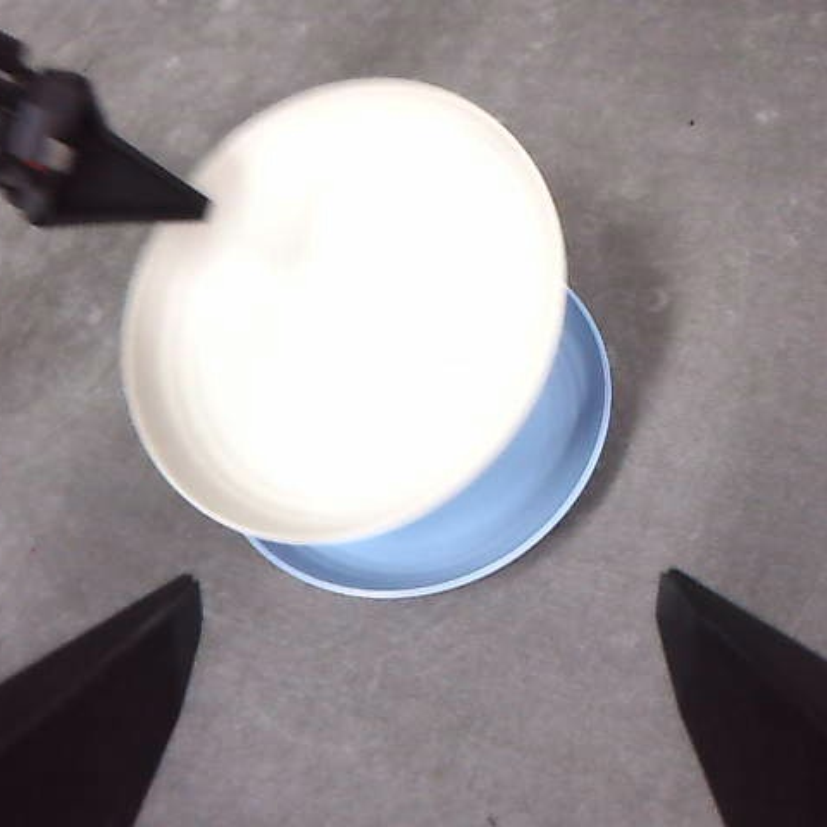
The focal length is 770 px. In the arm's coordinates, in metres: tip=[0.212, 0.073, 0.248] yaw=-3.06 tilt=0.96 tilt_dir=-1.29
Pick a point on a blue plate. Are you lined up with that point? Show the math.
Blue plate: at (528, 490)
Going straight down, the gripper lands at: (576, 786)
Gap right in the picture ≈ -0.009 m
Gap up in the picture ≈ 0.122 m
Picture right, in the arm's axes = (cos(yaw), sin(yaw)) = (cos(-3.06), sin(-3.06)) = (-0.997, -0.082)
Picture up, in the arm's axes = (-sin(yaw), cos(yaw)) = (0.082, -0.997)
Move = gap right * picture right + gap up * picture up = -0.009 * (-0.997, -0.082) + 0.122 * (0.082, -0.997) = (0.019, -0.121) m
New position = tip + move = (0.212, 0.073) + (0.019, -0.121) = (0.231, -0.048) m
Distance to move = sqrt(0.019^2 + (-0.121)^2) = 0.122 m
Lined up (within 0.02 m)? 0.122 >= 0.02, so no
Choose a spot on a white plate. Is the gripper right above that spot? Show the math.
White plate: at (340, 343)
Going straight down, the gripper lands at: (576, 786)
Gap right in the picture ≈ -0.079 m
Gap up in the picture ≈ 0.168 m
Picture right, in the arm's axes = (cos(yaw), sin(yaw)) = (cos(-3.06), sin(-3.06)) = (-0.997, -0.082)
Picture up, in the arm's axes = (-sin(yaw), cos(yaw)) = (0.082, -0.997)
Move = gap right * picture right + gap up * picture up = -0.079 * (-0.997, -0.082) + 0.168 * (0.082, -0.997) = (0.093, -0.161) m
New position = tip + move = (0.212, 0.073) + (0.093, -0.161) = (0.305, -0.088) m
Distance to move = sqrt(0.093^2 + (-0.161)^2) = 0.186 m
Lined up (within 0.02 m)? 0.186 >= 0.02, so no
